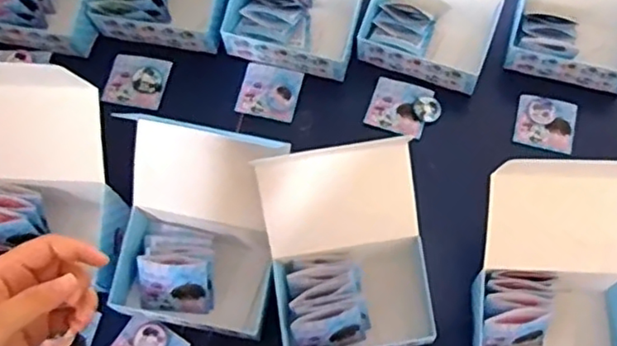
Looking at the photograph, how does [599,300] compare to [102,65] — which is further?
[102,65]

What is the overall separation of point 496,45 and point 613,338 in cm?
36.2

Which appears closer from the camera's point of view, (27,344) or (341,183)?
(27,344)

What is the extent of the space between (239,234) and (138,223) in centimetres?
10.1

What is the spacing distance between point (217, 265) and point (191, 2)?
367 mm

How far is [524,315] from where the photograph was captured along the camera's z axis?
1.841ft

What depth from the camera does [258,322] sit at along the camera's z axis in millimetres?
604

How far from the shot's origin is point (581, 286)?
0.620 metres

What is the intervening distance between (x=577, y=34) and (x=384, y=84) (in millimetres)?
248

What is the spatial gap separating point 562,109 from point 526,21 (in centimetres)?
11.4

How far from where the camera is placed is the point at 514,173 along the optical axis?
1.783ft

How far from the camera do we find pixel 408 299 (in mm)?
628

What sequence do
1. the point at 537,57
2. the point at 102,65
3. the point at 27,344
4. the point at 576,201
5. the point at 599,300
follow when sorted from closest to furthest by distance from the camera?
the point at 27,344
the point at 576,201
the point at 599,300
the point at 537,57
the point at 102,65

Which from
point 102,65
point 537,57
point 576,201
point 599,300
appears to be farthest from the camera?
point 102,65

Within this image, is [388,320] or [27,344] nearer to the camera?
[27,344]

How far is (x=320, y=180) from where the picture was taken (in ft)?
1.878

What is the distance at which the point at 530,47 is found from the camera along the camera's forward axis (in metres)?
0.681

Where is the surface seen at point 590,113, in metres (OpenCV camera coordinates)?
(0.358, -0.076, 0.740)

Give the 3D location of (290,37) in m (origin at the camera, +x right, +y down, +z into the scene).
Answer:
(-0.019, -0.164, 0.751)

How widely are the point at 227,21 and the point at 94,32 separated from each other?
0.560 feet

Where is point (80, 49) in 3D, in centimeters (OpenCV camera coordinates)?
(-27.4, -15.0, 78.5)

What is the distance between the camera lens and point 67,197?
0.678m

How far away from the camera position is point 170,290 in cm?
62.9
